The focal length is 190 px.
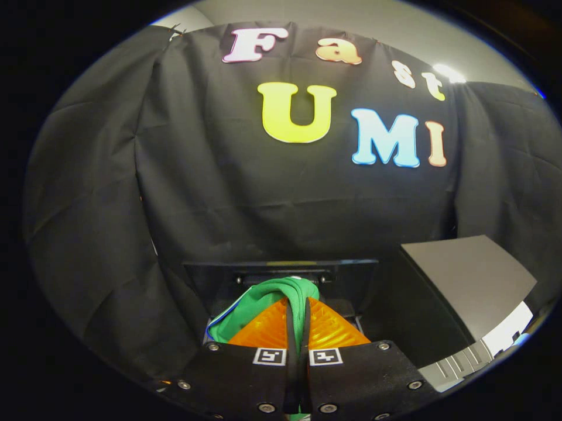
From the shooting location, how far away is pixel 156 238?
0.634 metres

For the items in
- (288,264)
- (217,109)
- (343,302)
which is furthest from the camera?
(217,109)

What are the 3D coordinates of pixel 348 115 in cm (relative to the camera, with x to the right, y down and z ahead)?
(27.3, -47.4, 69.2)

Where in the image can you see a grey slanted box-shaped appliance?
(468, 286)

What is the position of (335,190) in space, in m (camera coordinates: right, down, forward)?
(0.226, -0.099, 0.781)

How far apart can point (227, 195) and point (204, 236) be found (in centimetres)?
21.5

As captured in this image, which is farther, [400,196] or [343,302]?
[400,196]

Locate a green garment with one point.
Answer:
(266,295)

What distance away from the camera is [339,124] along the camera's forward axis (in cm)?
70.4

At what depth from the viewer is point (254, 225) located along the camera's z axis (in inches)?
30.66

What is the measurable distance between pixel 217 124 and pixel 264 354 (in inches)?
29.57

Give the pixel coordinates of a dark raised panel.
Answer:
[281,275]

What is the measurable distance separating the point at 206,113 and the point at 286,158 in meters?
0.379

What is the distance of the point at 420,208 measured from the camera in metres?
0.839

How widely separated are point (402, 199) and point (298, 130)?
625 millimetres

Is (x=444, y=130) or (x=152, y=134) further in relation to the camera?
(x=444, y=130)

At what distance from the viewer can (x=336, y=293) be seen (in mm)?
336

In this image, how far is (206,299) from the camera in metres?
0.345

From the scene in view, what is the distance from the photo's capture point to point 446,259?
0.929 ft

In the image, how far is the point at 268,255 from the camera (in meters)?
0.834
